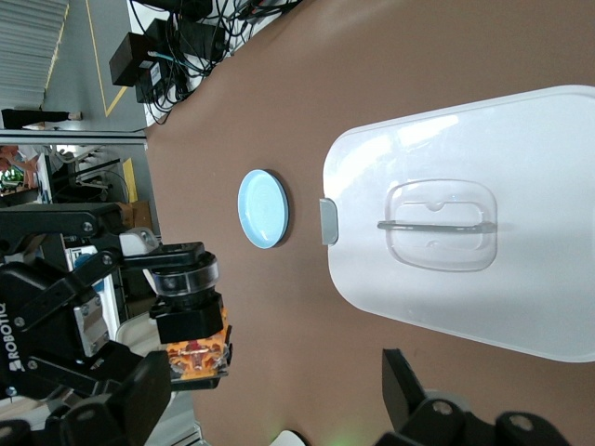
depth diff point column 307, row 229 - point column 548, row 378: 29.6 cm
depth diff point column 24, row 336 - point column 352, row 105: -42.9 cm
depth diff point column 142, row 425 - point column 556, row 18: -28.3 cm
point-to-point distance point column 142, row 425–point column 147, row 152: 137.5 cm
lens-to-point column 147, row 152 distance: 135.0 cm
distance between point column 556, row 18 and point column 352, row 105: 29.7 cm
